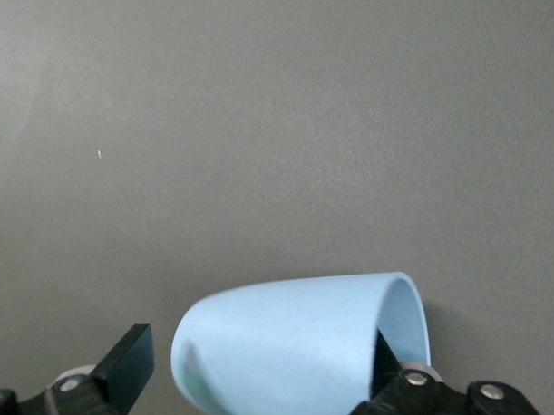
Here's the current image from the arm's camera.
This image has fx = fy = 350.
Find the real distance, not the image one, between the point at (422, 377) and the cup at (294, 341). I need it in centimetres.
4.2
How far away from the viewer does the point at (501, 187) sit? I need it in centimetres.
16.2
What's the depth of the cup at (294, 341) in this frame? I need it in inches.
4.8
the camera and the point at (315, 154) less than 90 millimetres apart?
no
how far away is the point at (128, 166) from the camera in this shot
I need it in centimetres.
28.7
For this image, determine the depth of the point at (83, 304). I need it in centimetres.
28.4
